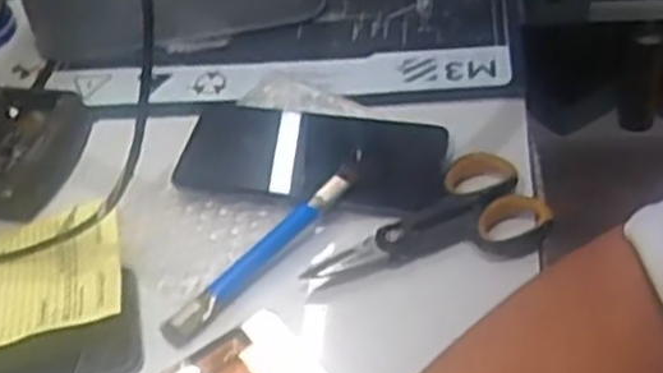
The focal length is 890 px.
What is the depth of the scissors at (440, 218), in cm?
50.7
